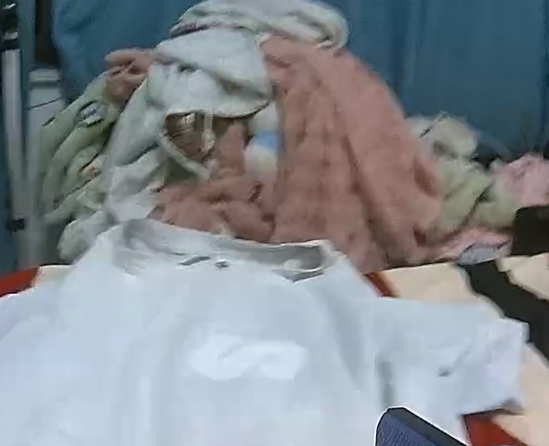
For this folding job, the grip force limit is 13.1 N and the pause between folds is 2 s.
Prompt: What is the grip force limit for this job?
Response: 13.1 N

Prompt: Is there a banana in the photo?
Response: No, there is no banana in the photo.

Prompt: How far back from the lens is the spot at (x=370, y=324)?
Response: Roughly 0.63 meters.

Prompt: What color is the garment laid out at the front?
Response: The garment at the front is white.

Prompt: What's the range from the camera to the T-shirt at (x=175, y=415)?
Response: Roughly 0.45 meters.

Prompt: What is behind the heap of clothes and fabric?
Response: A blue curtain or similar blue fabric hangs behind the heap.

